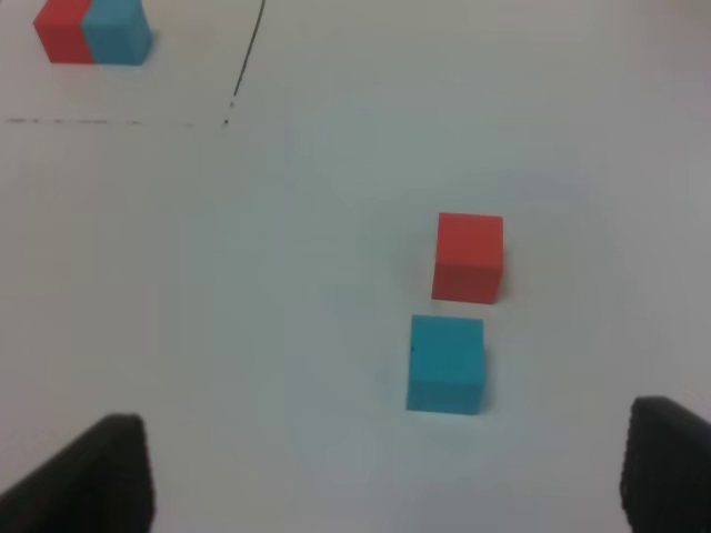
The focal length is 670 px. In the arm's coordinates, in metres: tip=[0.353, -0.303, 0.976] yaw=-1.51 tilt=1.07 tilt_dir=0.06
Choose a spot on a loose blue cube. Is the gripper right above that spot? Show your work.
Loose blue cube: pixel (444, 363)
Going straight down, the gripper lands: below the picture
Gap right in the picture ≈ 0.044 m
Gap up in the picture ≈ 0.129 m
Picture right, in the arm's axes = (cos(yaw), sin(yaw)) = (cos(-1.51), sin(-1.51)) = (0.061, -0.998)
Picture up, in the arm's axes = (-sin(yaw), cos(yaw)) = (0.998, 0.061)
Move = gap right * picture right + gap up * picture up = 0.044 * (0.061, -0.998) + 0.129 * (0.998, 0.061) = (0.131, -0.036) m
Goal = tip + move = (0.353, -0.303) + (0.131, -0.036) = (0.484, -0.339) m
Length of the move = sqrt(0.131^2 + (-0.036)^2) = 0.136 m
Lined up (within 0.02 m)? 0.136 >= 0.02, so no
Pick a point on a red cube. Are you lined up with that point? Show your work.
Red cube: pixel (468, 257)
Going straight down, the gripper lands: below the picture
Gap right in the picture ≈ 0.063 m
Gap up in the picture ≈ 0.196 m
Picture right, in the arm's axes = (cos(yaw), sin(yaw)) = (cos(-1.51), sin(-1.51)) = (0.061, -0.998)
Picture up, in the arm's axes = (-sin(yaw), cos(yaw)) = (0.998, 0.061)
Move = gap right * picture right + gap up * picture up = 0.063 * (0.061, -0.998) + 0.196 * (0.998, 0.061) = (0.199, -0.051) m
Goal = tip + move = (0.353, -0.303) + (0.199, -0.051) = (0.552, -0.354) m
Length of the move = sqrt(0.199^2 + (-0.051)^2) = 0.205 m
Lined up (within 0.02 m)? 0.205 >= 0.02, so no
